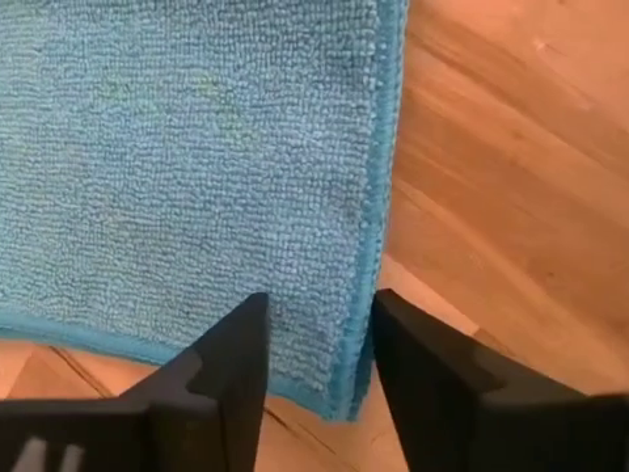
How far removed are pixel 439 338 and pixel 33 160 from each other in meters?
0.132

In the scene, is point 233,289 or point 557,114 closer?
point 557,114

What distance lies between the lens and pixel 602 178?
9.5cm

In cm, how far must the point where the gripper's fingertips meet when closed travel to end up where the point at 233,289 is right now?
2.6

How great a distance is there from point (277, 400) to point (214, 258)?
4.4 cm

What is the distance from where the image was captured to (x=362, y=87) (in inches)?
4.05

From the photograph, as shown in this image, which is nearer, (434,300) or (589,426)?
(589,426)

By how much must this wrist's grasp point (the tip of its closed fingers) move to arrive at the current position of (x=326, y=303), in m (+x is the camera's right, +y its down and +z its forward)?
(0.001, -0.002, -0.003)

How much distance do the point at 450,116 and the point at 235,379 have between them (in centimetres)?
7.6

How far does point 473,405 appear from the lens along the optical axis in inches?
2.40

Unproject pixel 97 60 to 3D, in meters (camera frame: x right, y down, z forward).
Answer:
(-0.065, -0.052, 0.121)

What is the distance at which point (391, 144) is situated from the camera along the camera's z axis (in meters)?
0.102

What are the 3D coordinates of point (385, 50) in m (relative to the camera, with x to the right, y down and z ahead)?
(0.016, -0.043, 0.100)

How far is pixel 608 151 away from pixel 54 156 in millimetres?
148

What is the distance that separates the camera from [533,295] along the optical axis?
101 mm

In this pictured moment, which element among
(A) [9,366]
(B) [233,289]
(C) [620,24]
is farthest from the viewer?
(A) [9,366]

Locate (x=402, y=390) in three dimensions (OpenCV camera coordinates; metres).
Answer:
(0.017, 0.031, 0.086)

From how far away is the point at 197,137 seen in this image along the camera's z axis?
0.115 meters

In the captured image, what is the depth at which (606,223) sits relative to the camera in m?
0.096

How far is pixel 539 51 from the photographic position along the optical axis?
96mm

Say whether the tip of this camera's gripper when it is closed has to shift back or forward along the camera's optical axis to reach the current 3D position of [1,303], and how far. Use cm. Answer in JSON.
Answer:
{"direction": "forward", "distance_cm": 2.3}

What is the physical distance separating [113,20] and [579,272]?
0.139 metres

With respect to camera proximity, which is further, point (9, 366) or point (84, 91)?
point (9, 366)

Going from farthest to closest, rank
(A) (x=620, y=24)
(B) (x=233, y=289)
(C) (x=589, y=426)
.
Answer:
(B) (x=233, y=289) > (A) (x=620, y=24) > (C) (x=589, y=426)

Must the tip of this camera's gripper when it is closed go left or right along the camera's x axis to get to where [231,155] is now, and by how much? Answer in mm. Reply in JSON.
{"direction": "left", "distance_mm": 25}

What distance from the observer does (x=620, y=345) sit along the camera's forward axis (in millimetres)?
98

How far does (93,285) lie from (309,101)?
3.38 inches
